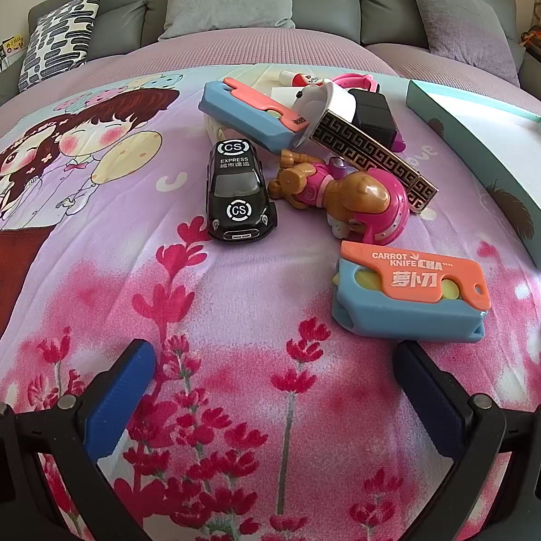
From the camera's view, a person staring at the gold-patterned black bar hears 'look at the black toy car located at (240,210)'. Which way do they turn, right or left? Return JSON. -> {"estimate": "left"}
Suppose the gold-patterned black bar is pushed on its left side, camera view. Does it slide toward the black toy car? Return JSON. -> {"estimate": "no"}
